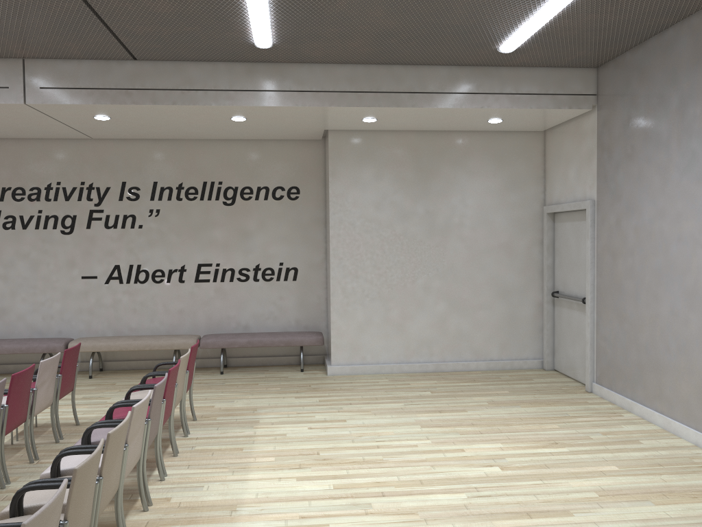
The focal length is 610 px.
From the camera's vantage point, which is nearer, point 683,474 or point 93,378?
point 683,474

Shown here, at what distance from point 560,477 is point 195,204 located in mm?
6576

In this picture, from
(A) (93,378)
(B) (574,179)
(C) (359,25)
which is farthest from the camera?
(A) (93,378)

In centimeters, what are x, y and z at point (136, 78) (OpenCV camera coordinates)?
(-243, -210, 689)

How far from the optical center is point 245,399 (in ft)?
24.5

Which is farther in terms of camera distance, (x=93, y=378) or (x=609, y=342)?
(x=93, y=378)

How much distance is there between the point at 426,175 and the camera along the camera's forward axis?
881 cm

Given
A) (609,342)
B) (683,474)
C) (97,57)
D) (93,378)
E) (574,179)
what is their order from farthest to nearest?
1. (93,378)
2. (574,179)
3. (609,342)
4. (97,57)
5. (683,474)

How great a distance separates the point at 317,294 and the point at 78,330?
3677mm

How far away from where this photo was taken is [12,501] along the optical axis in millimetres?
3250

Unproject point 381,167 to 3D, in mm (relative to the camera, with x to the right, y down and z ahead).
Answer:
(439, -1383, 8739)

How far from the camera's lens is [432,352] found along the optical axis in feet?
29.3

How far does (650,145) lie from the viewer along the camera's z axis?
633cm

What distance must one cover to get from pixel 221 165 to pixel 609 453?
664cm

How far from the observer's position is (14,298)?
360 inches

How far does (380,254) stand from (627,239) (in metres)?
3.33

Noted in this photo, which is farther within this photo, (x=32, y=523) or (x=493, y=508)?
(x=493, y=508)

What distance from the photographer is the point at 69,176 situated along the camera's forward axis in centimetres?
915

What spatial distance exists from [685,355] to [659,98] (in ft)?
8.48

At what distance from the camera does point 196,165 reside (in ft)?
30.6

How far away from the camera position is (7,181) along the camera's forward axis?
29.7ft

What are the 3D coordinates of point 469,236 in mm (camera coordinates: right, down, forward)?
(1733, -405, 8910)

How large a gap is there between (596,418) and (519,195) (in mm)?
3623
